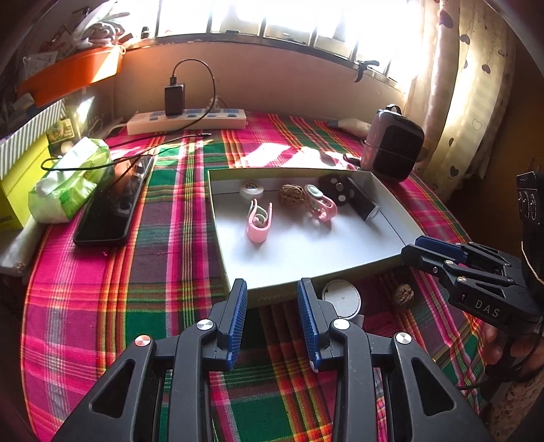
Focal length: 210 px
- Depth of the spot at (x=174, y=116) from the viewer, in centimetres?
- 34.9cm
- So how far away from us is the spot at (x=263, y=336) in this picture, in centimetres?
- 14.8cm
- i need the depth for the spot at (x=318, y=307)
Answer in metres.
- 0.091m
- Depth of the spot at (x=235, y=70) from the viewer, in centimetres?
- 42.1cm
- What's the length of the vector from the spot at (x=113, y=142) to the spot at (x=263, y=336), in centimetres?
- 43.5cm
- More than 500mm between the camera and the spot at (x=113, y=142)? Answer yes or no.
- No
